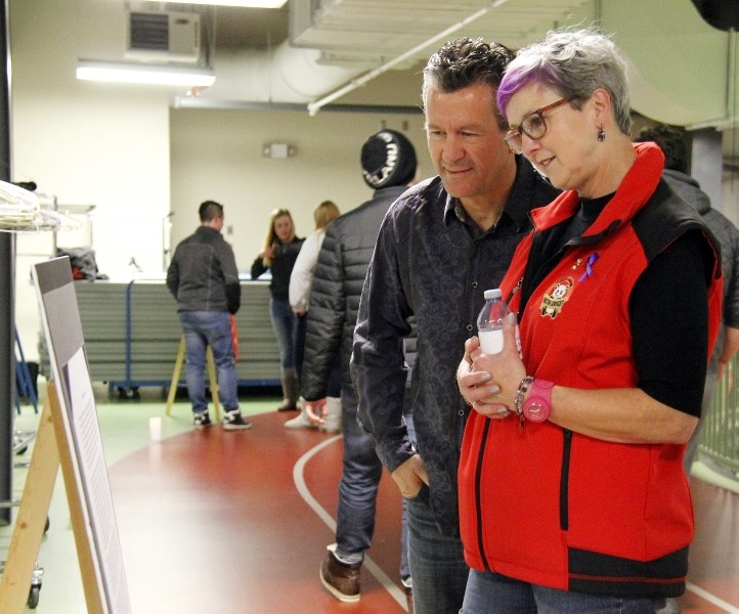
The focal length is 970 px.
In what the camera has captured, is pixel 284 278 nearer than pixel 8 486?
No

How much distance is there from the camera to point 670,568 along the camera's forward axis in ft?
4.80

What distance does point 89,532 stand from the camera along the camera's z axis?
1654 mm

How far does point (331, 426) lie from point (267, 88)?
6.58 metres

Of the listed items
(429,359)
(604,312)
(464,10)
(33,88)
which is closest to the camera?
(604,312)

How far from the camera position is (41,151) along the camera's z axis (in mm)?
12422

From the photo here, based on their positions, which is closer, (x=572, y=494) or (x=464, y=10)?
(x=572, y=494)

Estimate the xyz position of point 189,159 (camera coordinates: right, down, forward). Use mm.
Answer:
(-2591, -2133, 14016)

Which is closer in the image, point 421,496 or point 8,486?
point 421,496

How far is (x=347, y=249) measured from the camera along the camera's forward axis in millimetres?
4062

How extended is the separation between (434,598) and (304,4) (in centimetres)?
740

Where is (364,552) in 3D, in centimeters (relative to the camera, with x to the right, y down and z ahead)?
(-2, 116, 461)

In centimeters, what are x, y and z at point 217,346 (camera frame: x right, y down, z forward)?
(-122, 32, 779)

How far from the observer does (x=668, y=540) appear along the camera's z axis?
4.75ft

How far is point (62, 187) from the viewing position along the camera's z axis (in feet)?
41.3

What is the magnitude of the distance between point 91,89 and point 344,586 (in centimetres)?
1008

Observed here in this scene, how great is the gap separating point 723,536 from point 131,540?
2926 millimetres

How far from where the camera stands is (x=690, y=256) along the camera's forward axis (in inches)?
55.4

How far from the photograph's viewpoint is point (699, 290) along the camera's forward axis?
1.40 m

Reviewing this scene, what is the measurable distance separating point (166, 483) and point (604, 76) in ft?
16.3

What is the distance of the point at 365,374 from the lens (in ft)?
6.99

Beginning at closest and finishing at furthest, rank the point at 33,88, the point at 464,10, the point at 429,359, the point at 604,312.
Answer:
the point at 604,312
the point at 429,359
the point at 464,10
the point at 33,88

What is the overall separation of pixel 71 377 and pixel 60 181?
450 inches
